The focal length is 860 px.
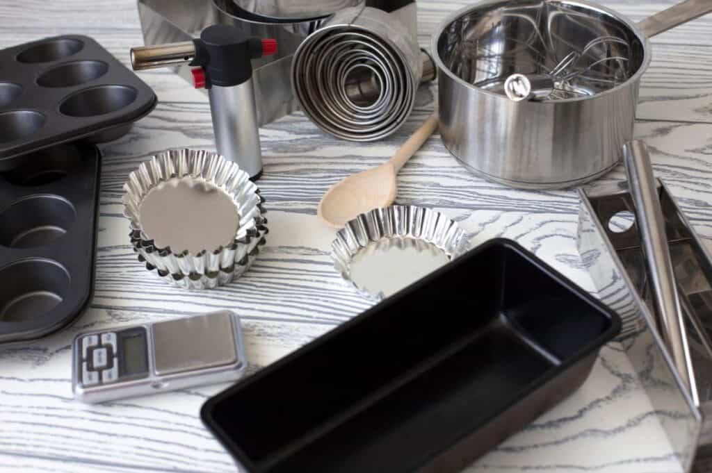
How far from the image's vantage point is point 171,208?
2.58ft

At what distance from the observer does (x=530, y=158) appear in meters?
0.79

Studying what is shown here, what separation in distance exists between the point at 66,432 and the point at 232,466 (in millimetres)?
132

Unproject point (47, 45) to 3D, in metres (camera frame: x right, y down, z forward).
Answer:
(-0.35, -0.22, 0.97)

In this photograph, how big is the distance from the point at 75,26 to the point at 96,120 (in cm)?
38

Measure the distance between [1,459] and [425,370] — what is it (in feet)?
1.06

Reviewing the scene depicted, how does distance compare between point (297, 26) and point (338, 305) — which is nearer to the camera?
point (338, 305)

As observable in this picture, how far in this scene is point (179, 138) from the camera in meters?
0.94

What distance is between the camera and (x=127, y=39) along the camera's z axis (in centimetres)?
112

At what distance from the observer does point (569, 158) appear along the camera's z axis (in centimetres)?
78

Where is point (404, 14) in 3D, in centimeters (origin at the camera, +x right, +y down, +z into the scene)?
(5, -24, 94)

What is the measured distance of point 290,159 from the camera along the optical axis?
2.97 ft

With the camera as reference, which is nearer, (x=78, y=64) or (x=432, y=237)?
(x=432, y=237)

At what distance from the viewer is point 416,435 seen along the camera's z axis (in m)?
0.64

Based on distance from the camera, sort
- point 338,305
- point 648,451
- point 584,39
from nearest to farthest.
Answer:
point 648,451 → point 338,305 → point 584,39

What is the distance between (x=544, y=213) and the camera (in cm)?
81

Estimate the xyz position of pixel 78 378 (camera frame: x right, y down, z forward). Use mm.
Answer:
(-208, 107, 642)

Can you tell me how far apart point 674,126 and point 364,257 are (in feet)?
1.28

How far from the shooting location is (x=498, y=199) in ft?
2.74

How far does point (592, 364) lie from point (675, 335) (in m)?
0.06

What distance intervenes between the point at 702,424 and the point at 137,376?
0.40m

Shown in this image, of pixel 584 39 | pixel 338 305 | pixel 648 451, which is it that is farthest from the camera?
pixel 584 39
